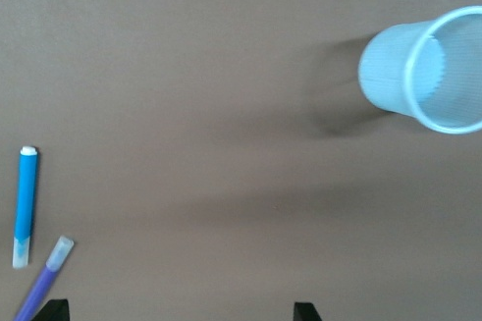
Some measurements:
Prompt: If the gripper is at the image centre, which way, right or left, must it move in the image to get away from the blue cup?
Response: left

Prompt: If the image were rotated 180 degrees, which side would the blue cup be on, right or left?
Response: left

